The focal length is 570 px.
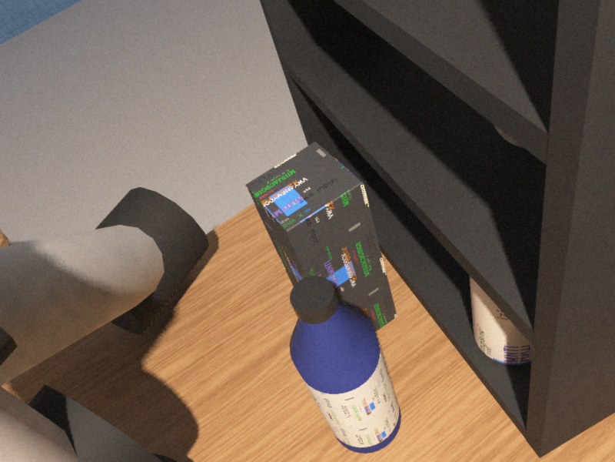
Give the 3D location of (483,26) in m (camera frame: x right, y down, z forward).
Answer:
(0.091, -0.106, 0.293)

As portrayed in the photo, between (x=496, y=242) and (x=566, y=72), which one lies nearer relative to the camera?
(x=566, y=72)

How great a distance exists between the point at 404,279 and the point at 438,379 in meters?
0.115

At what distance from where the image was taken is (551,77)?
0.835ft

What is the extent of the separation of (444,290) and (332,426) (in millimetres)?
181

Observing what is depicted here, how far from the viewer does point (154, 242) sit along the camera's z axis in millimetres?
572

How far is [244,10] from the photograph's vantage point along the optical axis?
8.130ft

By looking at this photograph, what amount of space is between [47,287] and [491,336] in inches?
13.50

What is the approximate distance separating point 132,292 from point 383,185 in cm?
32.5

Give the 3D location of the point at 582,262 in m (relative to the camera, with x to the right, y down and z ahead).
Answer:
(0.134, 0.016, 0.276)

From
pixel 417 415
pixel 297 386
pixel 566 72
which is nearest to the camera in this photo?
pixel 566 72

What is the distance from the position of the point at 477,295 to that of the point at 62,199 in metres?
1.760

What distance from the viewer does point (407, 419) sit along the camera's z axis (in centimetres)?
51.0

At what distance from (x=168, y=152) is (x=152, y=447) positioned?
149.1 cm

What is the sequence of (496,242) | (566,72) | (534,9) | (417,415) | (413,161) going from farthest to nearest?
(417,415) > (413,161) > (496,242) > (534,9) > (566,72)

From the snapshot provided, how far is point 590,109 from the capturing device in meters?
0.204

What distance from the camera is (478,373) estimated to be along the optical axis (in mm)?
510

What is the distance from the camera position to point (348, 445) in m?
0.495

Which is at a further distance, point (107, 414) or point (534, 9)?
point (107, 414)

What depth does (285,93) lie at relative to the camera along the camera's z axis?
1984 millimetres

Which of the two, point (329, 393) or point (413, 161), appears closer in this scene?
point (329, 393)

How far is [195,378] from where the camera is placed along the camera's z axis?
23.41 inches

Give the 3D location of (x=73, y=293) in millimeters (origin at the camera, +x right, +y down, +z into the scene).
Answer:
(-160, 43, 387)
